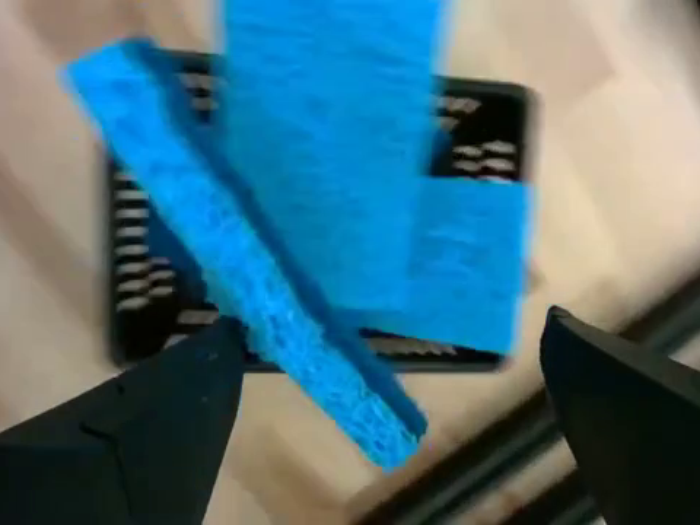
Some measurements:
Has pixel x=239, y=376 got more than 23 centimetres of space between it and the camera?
no
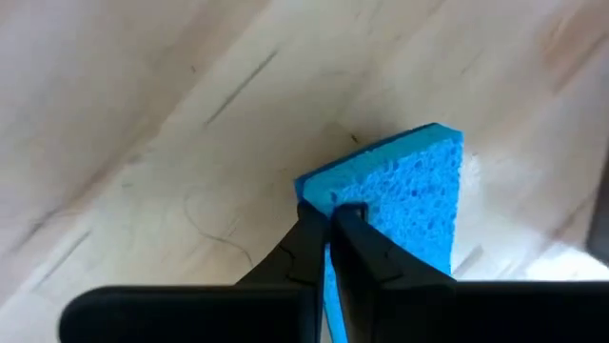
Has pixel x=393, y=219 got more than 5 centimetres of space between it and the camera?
yes
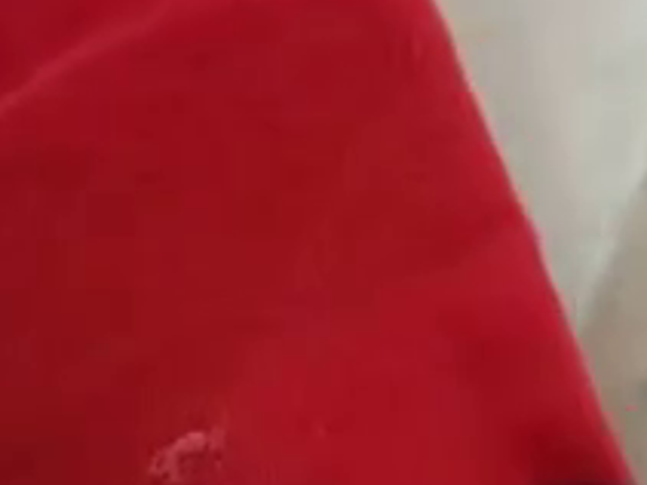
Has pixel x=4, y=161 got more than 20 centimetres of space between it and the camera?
no
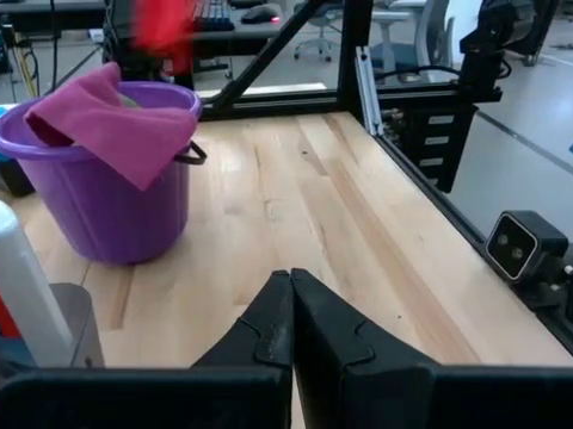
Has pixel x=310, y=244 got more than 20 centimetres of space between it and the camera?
yes
